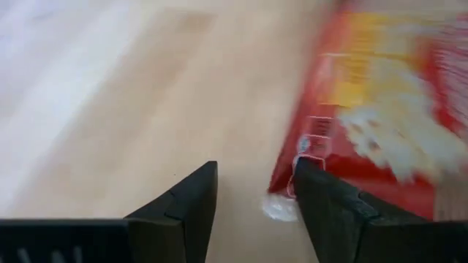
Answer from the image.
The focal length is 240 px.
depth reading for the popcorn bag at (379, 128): 9.8 cm
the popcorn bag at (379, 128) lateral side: right
